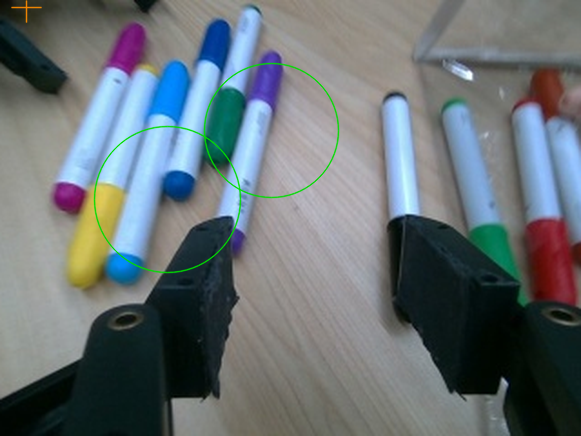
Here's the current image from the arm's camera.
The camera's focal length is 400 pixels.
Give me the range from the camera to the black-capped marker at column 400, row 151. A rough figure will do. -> 20 cm.
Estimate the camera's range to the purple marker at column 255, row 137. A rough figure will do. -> 20 cm.
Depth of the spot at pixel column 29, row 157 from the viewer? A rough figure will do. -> 20 cm.
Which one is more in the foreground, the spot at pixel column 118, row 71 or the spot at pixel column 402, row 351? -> The spot at pixel column 402, row 351.
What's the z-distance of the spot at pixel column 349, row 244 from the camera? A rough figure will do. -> 19 cm.
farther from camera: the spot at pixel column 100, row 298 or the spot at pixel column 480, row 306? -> The spot at pixel column 100, row 298.
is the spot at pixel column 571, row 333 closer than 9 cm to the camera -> Yes.
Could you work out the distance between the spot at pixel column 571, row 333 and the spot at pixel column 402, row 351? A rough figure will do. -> 11 cm.
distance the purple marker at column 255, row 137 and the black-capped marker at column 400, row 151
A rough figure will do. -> 7 cm.
